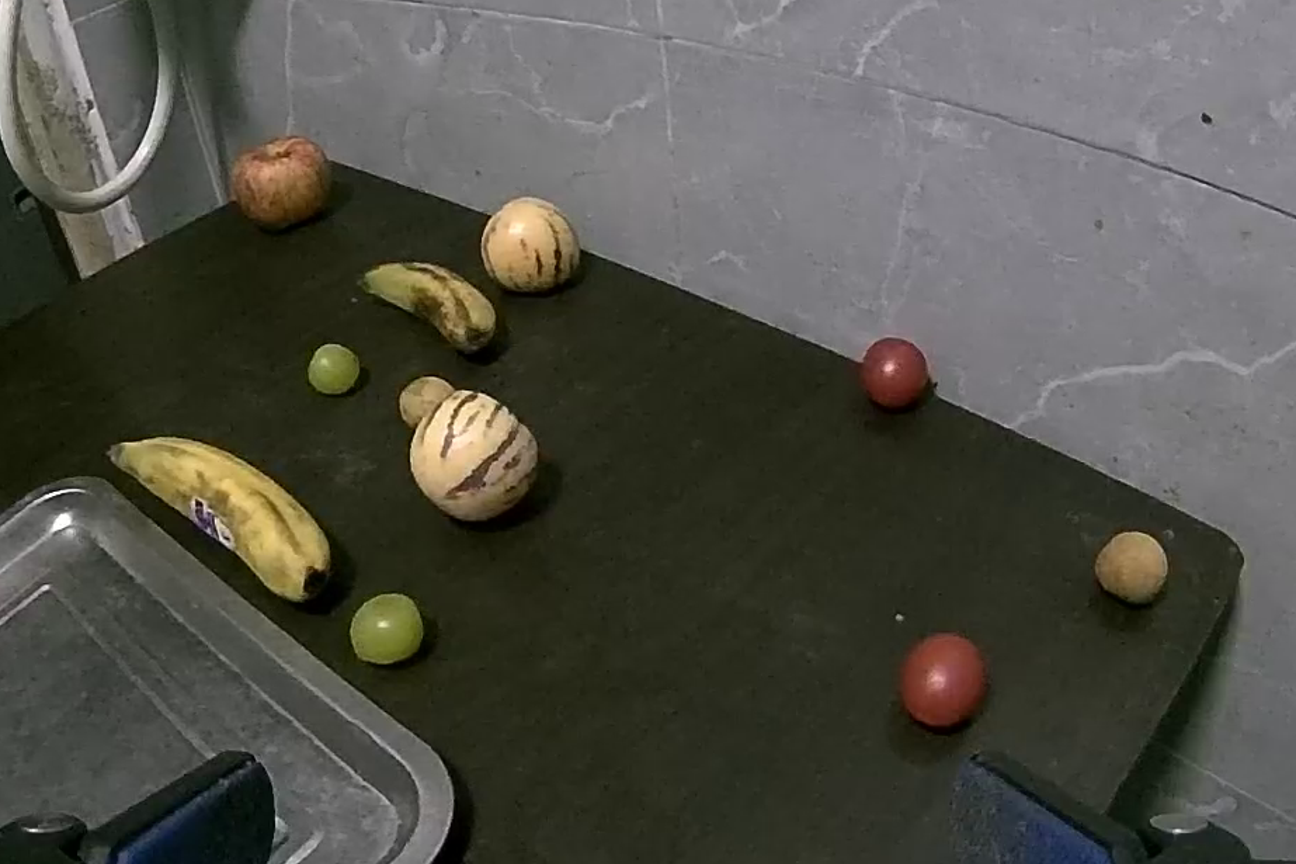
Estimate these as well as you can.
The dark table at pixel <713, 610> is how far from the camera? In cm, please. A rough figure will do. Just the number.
40

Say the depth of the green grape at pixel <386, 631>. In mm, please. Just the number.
386

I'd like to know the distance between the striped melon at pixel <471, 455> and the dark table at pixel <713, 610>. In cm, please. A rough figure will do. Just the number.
11

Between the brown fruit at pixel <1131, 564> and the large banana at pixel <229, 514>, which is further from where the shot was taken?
large banana

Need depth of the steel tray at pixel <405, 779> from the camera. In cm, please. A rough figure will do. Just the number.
34

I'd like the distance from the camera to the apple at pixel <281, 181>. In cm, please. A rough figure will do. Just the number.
66

